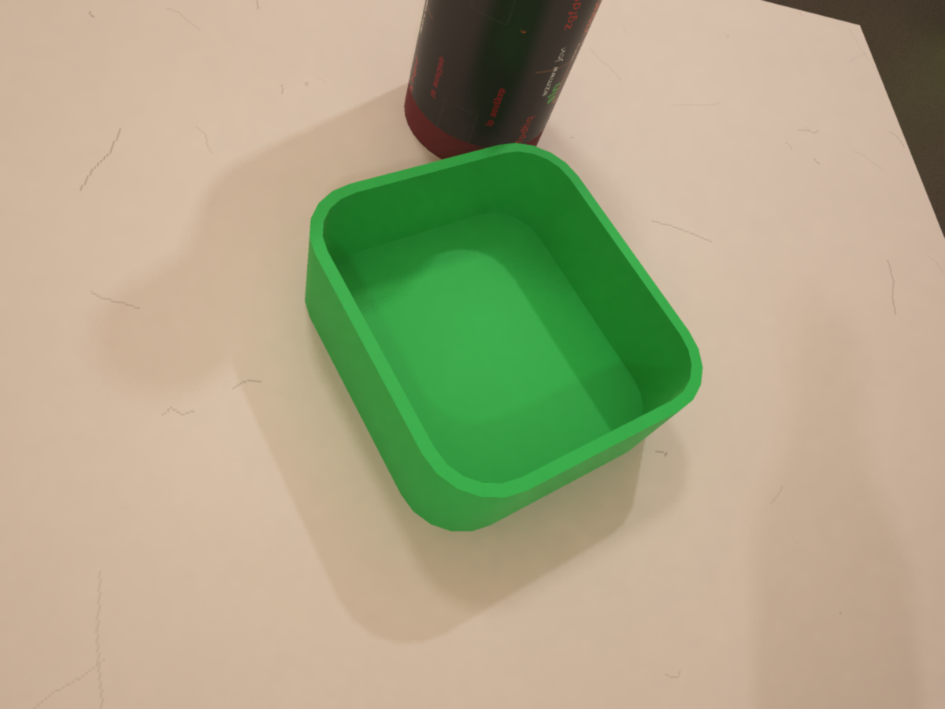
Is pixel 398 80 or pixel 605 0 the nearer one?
pixel 398 80

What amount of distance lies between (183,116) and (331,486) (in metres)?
0.167

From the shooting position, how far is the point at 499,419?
9.93 inches

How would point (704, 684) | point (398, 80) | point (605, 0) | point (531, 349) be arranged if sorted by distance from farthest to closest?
point (605, 0), point (398, 80), point (531, 349), point (704, 684)

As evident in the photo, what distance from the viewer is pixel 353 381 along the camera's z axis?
0.770 feet

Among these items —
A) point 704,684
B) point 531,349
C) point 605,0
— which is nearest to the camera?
point 704,684

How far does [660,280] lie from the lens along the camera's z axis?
1.005 ft

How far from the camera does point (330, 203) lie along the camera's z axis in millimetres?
233

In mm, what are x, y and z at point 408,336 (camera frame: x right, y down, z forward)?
(-24, -7, 259)

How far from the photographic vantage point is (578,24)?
254 millimetres

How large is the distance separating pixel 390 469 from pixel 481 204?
11.8cm

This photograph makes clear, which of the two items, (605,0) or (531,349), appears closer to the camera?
(531,349)

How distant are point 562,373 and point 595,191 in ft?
0.333

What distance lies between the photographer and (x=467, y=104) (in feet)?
0.915

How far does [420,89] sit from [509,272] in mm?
86

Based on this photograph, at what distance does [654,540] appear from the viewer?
248mm

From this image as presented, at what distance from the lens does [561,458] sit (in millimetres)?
210

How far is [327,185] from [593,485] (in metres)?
0.159

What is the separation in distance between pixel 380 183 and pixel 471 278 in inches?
2.20

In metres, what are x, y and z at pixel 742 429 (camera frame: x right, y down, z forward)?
(0.108, 0.030, 0.280)

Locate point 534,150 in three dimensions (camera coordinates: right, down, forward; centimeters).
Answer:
(2.4, -7.8, 26.8)

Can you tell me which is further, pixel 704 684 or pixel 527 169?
pixel 527 169

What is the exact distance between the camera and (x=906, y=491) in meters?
0.286
